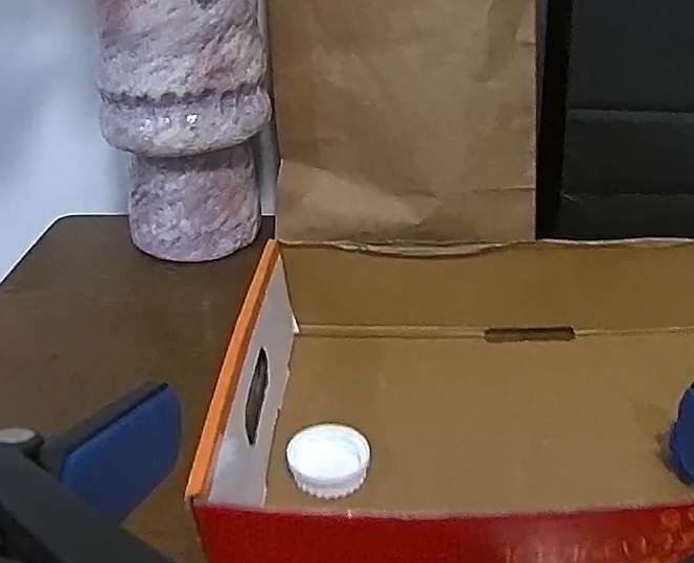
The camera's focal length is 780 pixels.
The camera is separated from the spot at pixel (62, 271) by 59.7 cm.
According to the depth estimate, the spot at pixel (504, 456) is 40.4 cm from the camera.
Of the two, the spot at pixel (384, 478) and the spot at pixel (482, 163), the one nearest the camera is the spot at pixel (384, 478).
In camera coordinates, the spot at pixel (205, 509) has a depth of 28.5 cm.
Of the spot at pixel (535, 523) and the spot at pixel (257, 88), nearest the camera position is the spot at pixel (535, 523).
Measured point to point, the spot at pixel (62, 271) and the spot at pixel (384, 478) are 33.6 cm apart.
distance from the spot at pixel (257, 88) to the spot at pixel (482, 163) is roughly 17.9 cm
